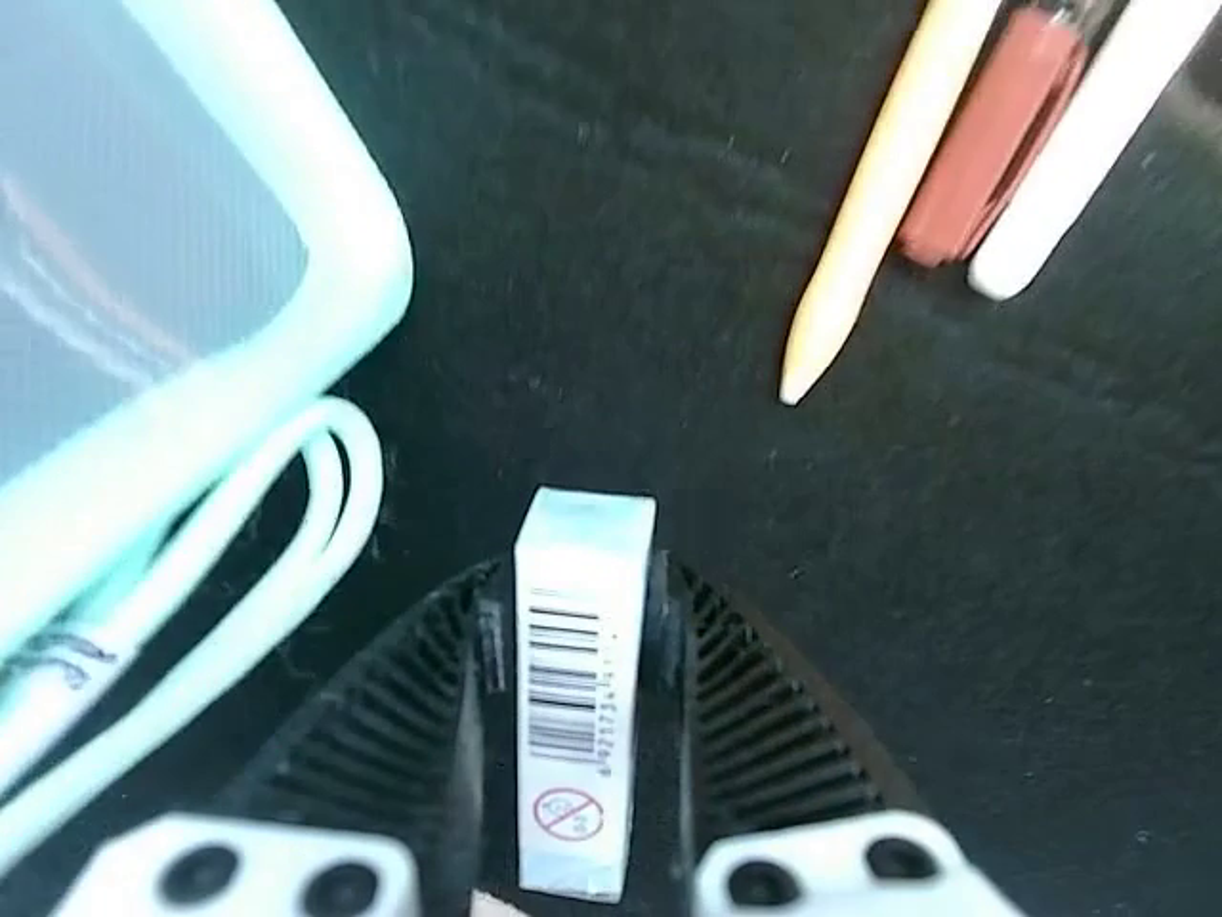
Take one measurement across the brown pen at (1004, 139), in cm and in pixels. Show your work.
Real size ~ 1.7 cm
Edge pixels: (955, 114), (1035, 156)
Size in the image = sqrt((1035 - 955)**2 + (156 - 114)**2) = 90 px
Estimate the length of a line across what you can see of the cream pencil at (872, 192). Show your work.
Real size ~ 1.2 cm
Edge pixels: (850, 182), (905, 208)
Size in the image = sqrt((905 - 850)**2 + (208 - 182)**2) = 61 px
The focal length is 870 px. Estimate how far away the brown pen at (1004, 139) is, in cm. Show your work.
Distance from the camera = focal length * real size / size in the image = 870 * 1.7 / 90 = 16.4 cm
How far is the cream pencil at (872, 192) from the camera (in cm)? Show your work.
Distance from the camera = focal length * real size / size in the image = 870 * 1.2 / 61 = 17.1 cm
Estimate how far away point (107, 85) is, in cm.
16.8
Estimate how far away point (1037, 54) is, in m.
0.16
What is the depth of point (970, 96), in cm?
16.1
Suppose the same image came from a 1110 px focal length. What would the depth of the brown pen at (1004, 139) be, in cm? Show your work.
Distance from the camera = focal length * real size / size in the image = 1110 * 1.7 / 90 = 21.0 cm
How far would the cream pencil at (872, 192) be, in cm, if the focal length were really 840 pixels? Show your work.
Distance from the camera = focal length * real size / size in the image = 840 * 1.2 / 61 = 16.5 cm
